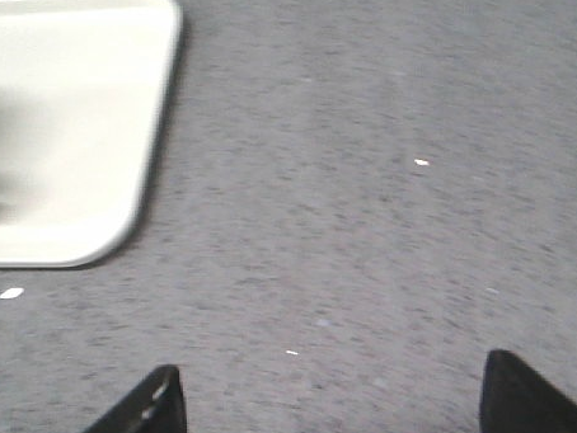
How much distance separates the camera from the point at column 511, row 415? Give it in m. Answer: 0.10
Tell me how far into the scene the point at column 31, row 90 sits, measured from the camera. Give it in m. Answer: 0.42
Depth order question: does the point at column 456, row 4 come after the point at column 159, row 334 going away from the camera? Return a boolean. Answer: True
Estimate how far the point at column 159, row 334 lies from the point at column 511, row 415 in the physical scene. Give it in m. Answer: 0.24
